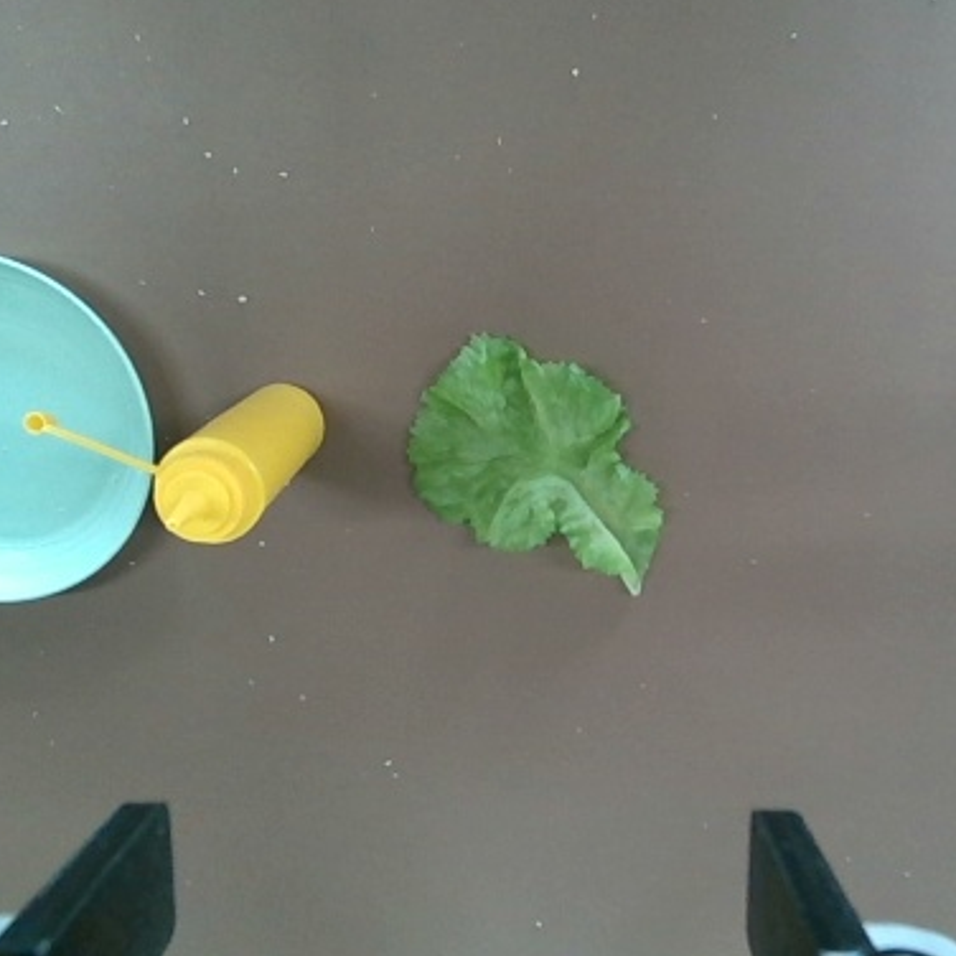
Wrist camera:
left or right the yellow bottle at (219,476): Left
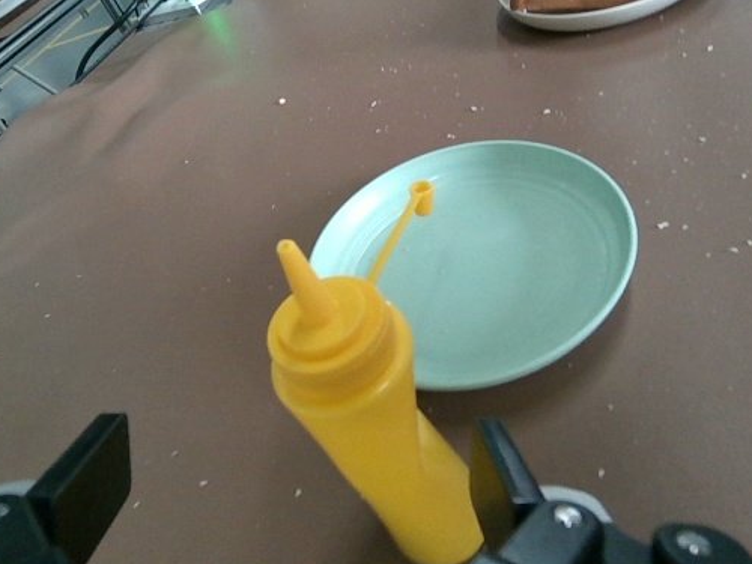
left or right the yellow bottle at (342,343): Right
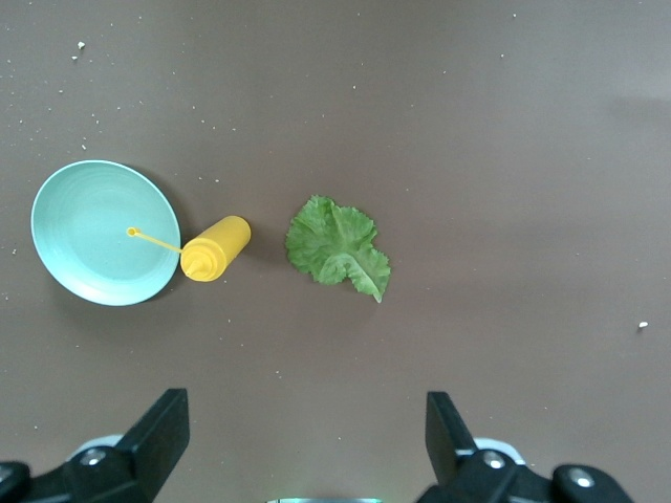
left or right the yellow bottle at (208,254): Left
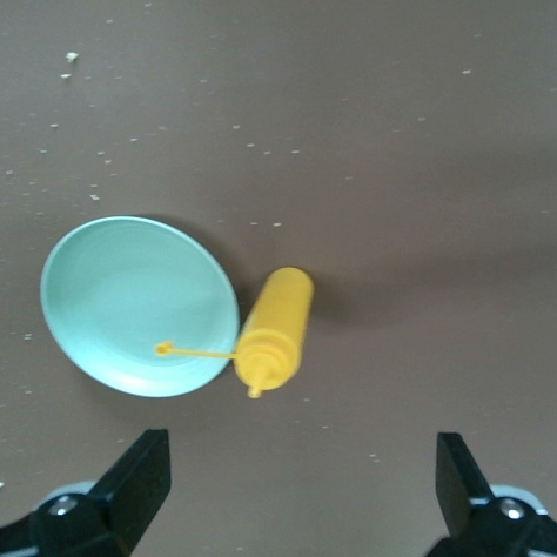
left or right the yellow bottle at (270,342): Left
